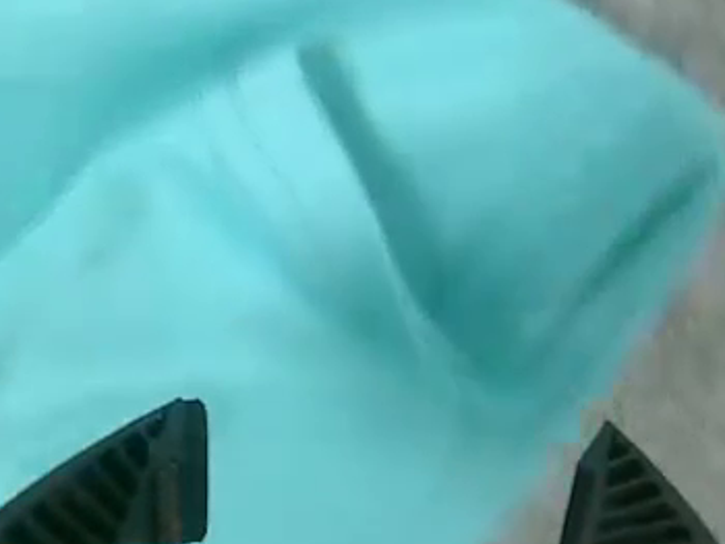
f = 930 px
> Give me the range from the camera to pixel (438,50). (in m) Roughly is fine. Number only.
0.19
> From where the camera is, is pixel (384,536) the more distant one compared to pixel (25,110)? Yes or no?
yes
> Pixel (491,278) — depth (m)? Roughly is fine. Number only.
0.20
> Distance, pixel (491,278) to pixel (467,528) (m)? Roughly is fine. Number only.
0.06
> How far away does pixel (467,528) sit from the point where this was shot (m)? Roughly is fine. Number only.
0.22
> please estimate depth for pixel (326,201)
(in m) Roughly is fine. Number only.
0.19
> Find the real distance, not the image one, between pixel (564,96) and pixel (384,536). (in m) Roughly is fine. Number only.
0.10
